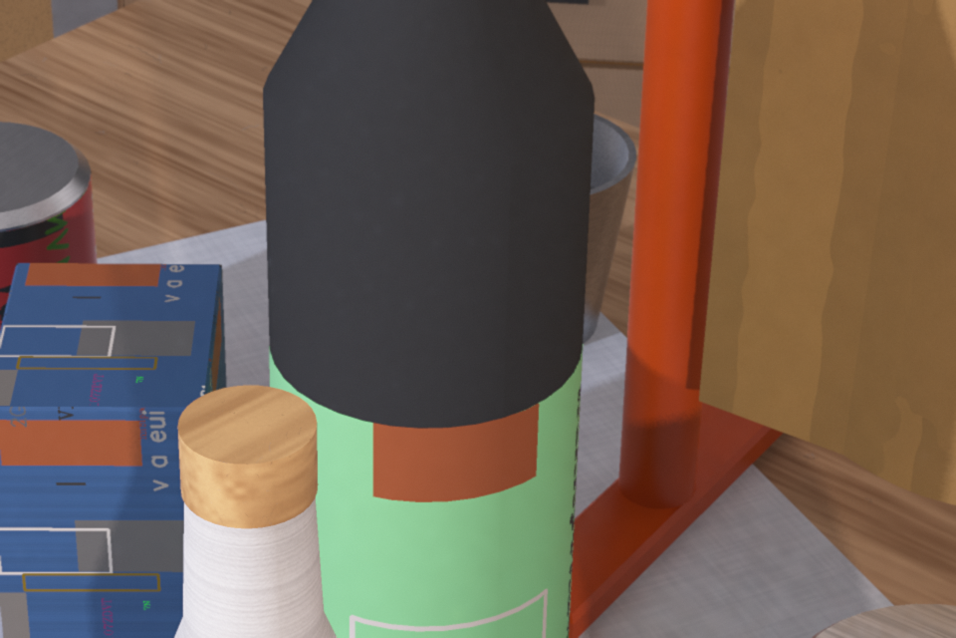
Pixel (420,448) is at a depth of 708 mm.
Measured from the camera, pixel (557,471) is 737 mm away.
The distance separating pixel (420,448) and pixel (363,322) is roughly 41 mm.
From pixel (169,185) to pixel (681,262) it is 333 mm.
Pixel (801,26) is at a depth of 786 mm.
